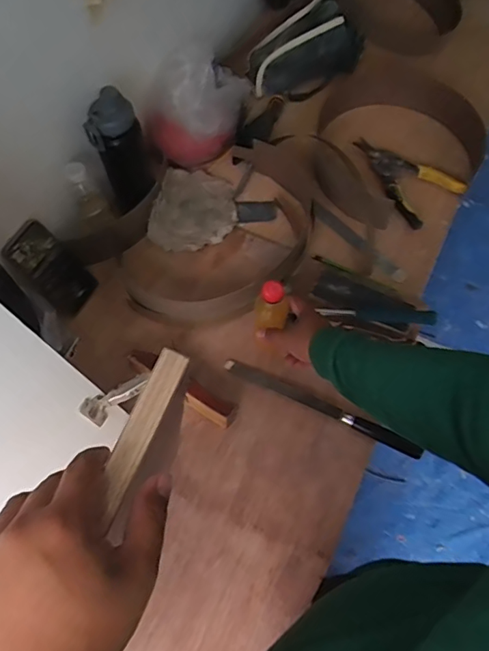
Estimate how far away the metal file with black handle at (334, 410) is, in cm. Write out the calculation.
Edge pixels: (226, 362), (422, 453)
Actual size ≈ 34.2 cm
Size in the image = √((422 − 226)² + (453 − 362)²) = 216 px
Focal length ≈ 510 px
Depth = focal length × actual size ÷ size in the image = 510 × 34.2 ÷ 216 = 80.8 cm
